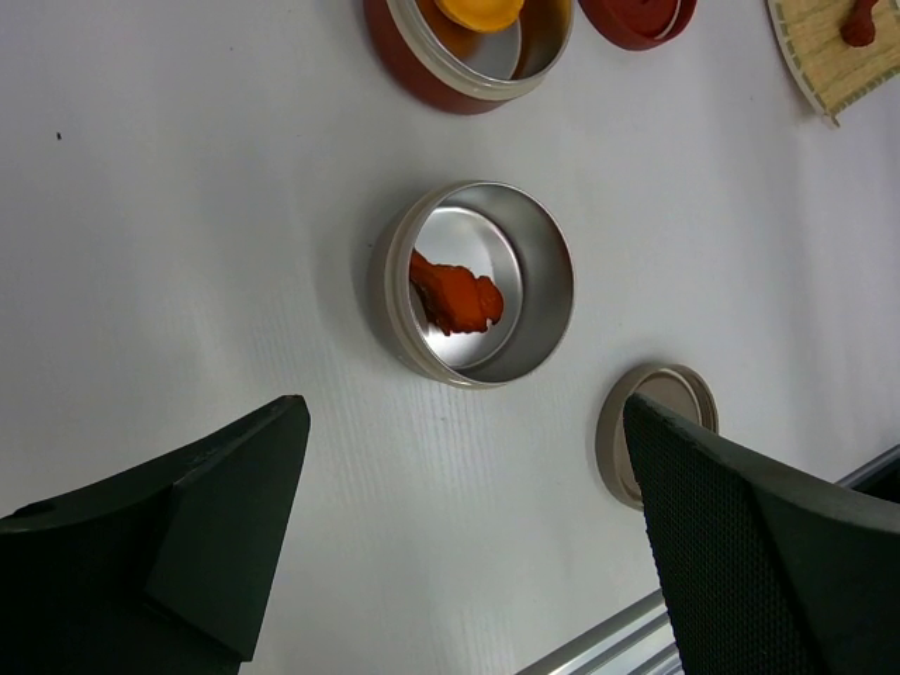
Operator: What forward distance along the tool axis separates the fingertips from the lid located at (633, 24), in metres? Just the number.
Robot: 0.356
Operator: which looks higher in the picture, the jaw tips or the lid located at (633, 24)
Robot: the lid located at (633, 24)
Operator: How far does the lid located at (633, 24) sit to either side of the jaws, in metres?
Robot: right 0.126
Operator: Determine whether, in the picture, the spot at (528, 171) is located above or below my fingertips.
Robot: above
